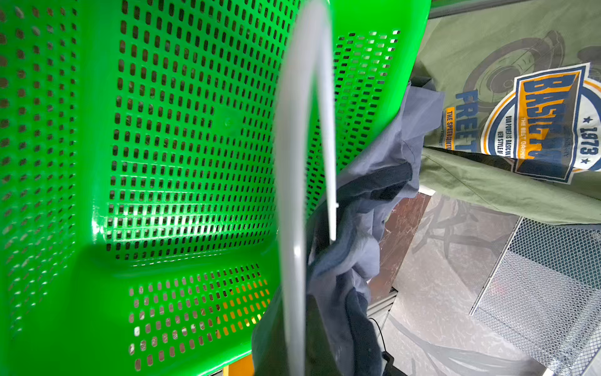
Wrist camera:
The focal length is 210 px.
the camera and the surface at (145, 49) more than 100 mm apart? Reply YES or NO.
YES
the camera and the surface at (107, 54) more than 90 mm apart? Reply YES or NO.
YES
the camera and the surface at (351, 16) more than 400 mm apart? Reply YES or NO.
NO
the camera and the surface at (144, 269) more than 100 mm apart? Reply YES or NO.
YES
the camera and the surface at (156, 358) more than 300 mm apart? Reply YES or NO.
NO
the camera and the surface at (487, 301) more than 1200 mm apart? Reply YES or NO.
NO
